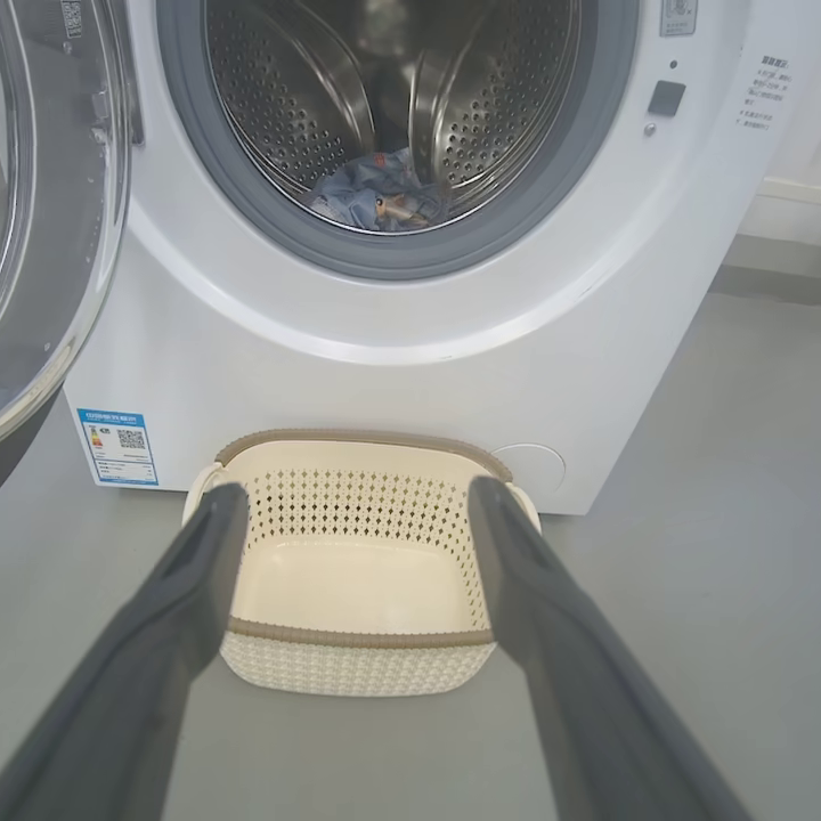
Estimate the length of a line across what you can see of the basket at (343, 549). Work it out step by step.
Real size ≈ 22.3 cm
Edges: (334, 695), (352, 432)
Apparent size = √((352 - 334)² + (695 - 432)²) = 264 px
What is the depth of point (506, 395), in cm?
51.6
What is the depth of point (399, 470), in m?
0.550
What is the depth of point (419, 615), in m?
0.531
